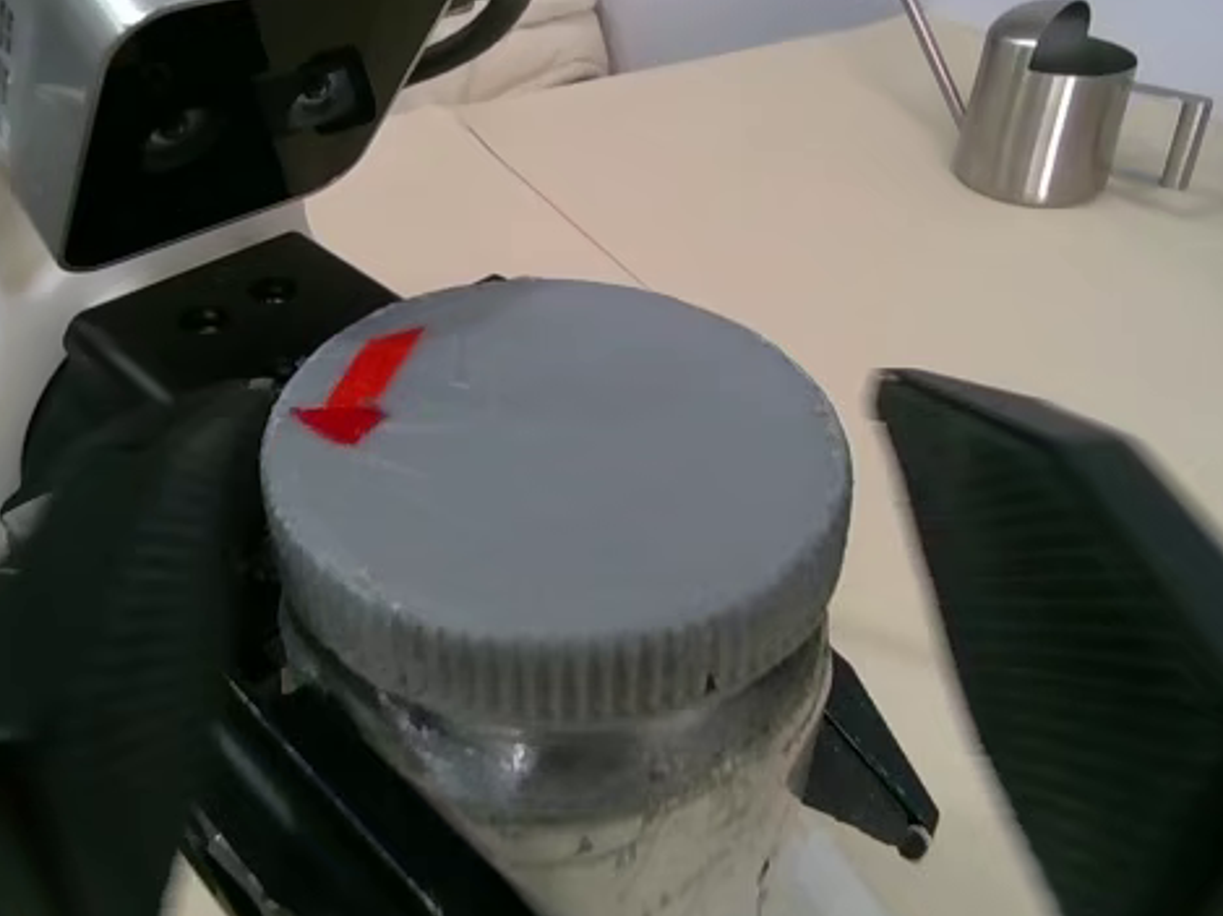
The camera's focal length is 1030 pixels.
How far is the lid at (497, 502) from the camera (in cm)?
8.0
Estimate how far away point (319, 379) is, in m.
0.10
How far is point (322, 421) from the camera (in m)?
0.09
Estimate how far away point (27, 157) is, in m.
0.10
